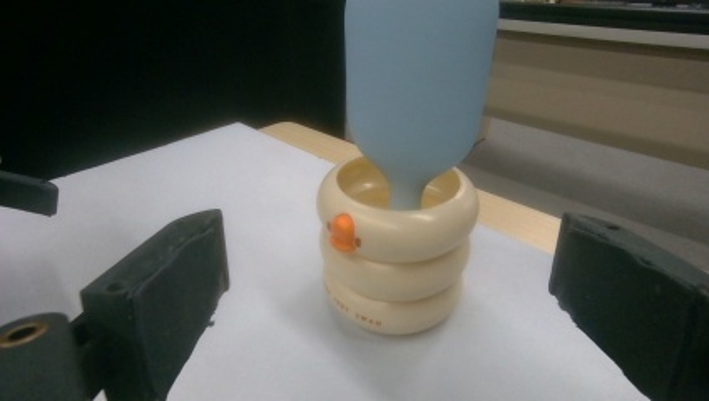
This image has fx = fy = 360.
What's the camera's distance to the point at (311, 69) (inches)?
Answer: roughly 56.2 in
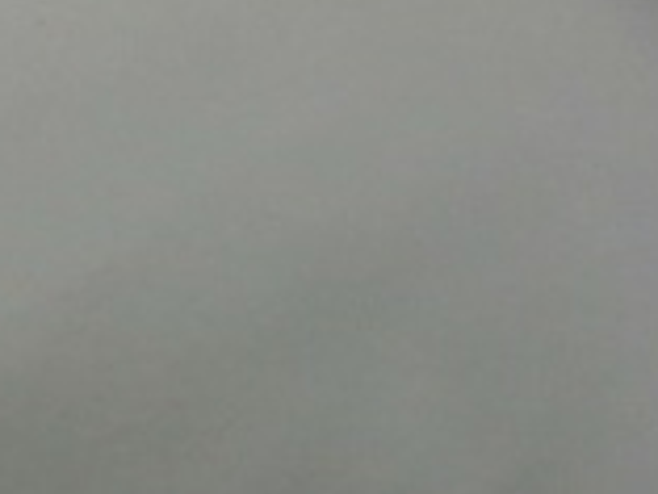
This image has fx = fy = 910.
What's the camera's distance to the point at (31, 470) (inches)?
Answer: roughly 6.2 in
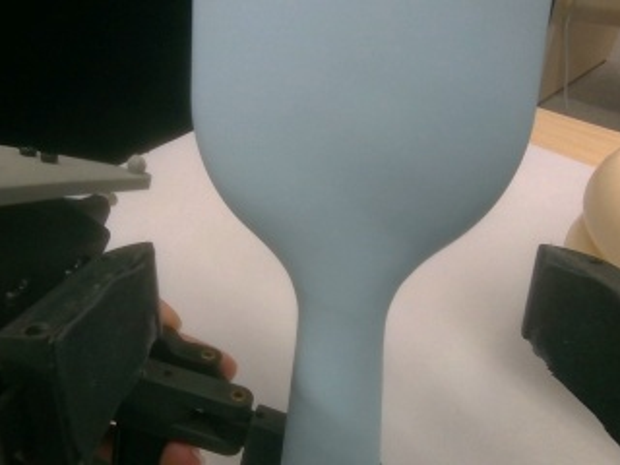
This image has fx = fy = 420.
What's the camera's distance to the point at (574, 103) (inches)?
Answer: roughly 65.5 in
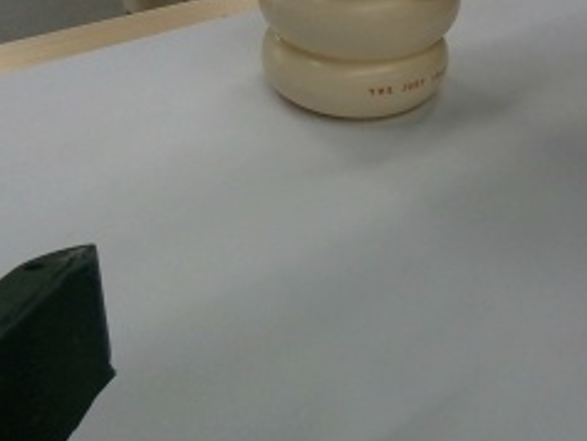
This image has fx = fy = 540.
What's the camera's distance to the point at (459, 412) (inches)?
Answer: roughly 6.5 in
